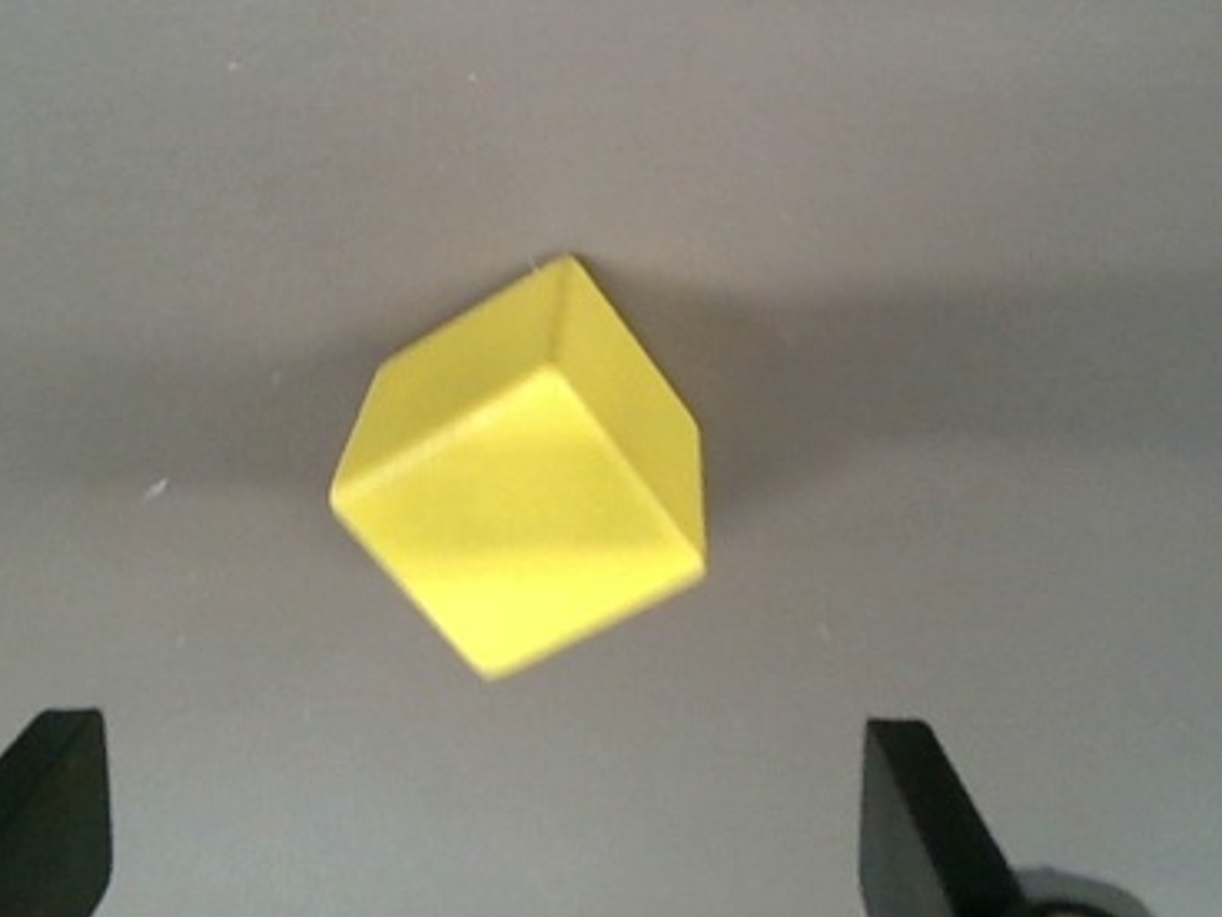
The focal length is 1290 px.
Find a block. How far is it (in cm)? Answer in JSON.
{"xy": [519, 470], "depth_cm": 22.0}
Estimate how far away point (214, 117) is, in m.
0.248
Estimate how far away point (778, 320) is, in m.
0.258
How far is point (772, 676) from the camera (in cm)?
29.5
